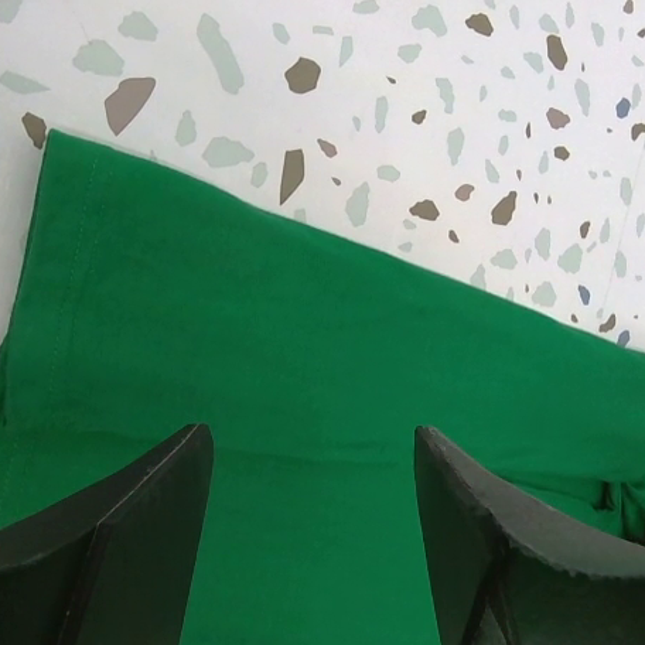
The lateral correction needed for the green fabric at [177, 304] is to the left.
The forward distance from the fingertips along the approach axis to the green fabric is 3 inches.
